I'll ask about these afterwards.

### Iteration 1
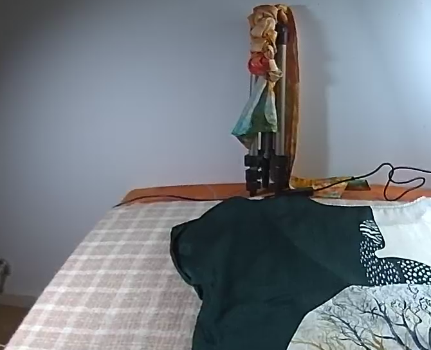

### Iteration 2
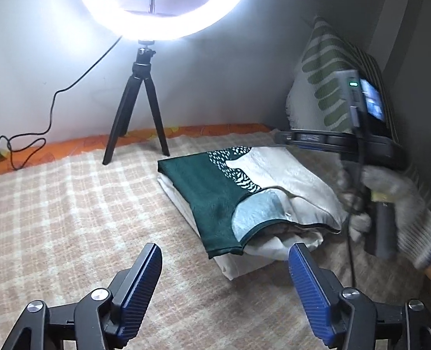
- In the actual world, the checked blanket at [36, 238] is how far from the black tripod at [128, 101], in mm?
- roughly 260 mm
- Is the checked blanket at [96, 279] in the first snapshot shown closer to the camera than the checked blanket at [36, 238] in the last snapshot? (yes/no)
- no
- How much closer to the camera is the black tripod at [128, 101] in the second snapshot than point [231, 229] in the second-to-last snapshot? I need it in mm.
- 171 mm
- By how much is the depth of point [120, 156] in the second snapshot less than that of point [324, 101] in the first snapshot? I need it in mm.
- 247 mm
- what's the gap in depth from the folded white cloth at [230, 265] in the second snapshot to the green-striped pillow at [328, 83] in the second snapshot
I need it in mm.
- roughly 370 mm
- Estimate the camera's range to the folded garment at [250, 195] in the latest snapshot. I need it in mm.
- roughly 340 mm
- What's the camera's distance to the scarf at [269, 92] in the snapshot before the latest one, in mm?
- roughly 600 mm
